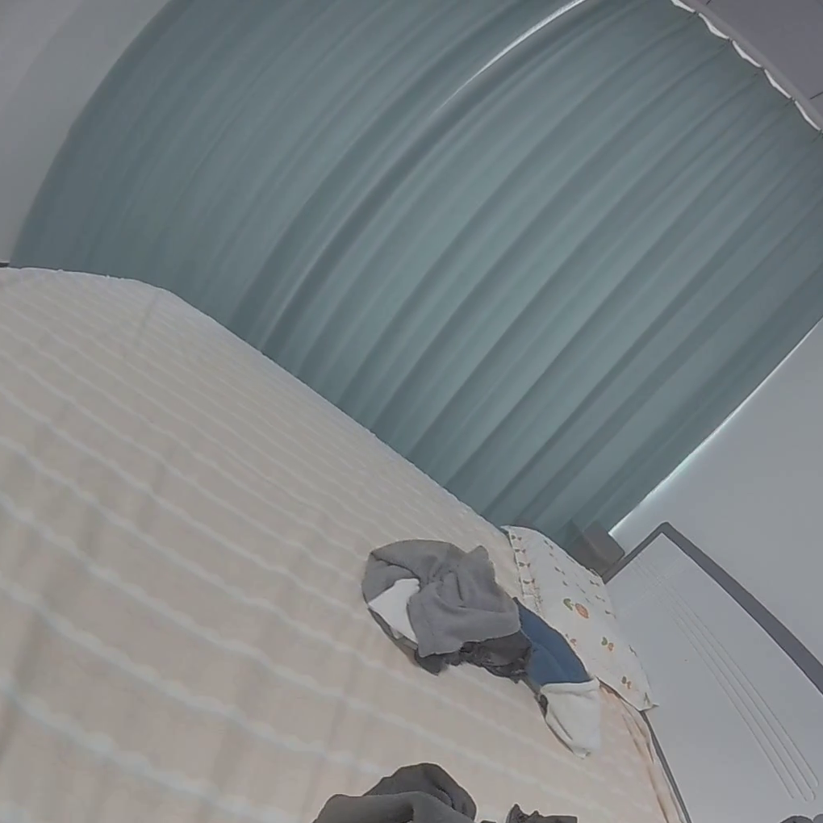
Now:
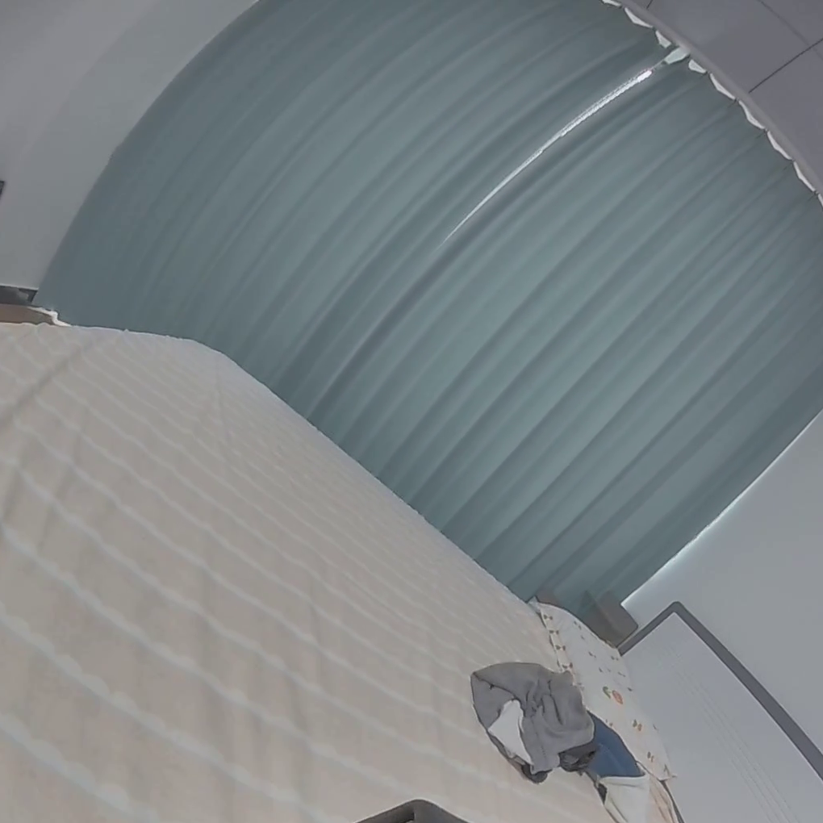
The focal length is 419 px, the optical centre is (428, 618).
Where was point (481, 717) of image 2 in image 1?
[365, 593]
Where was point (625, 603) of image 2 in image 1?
[613, 531]
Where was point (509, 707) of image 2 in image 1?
[403, 583]
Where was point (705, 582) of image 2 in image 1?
[696, 501]
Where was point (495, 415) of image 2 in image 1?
[455, 332]
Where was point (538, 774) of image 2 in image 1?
[430, 659]
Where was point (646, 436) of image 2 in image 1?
[623, 348]
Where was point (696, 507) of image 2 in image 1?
[686, 426]
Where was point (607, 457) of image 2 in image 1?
[581, 371]
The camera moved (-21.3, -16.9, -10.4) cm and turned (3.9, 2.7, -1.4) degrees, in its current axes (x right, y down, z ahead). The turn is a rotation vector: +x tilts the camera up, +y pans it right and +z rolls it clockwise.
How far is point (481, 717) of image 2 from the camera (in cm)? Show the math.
In image 1: (365, 593)
Lens distortion: small
Corrected for the turn = (365, 593) rotated by (-3.9, -2.7, 1.4) degrees = (345, 620)
Parallax in x = 345 - 481 = -136 px
Pixels from centre = 345 - 428 = -83 px
Depth = (focal length * move right - pixels from centre * move ahead) / parallax = (419 * (-21.3) - (-83) * (-10.4)) / (-136) = (-8924.7 - 863.2) / (-136) = -9787.9 / (-136) = 72.0 cm
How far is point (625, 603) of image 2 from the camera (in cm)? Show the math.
In image 1: (613, 531)
Lens distortion: too large to triangulate
Estimated depth ~ 194.7 cm
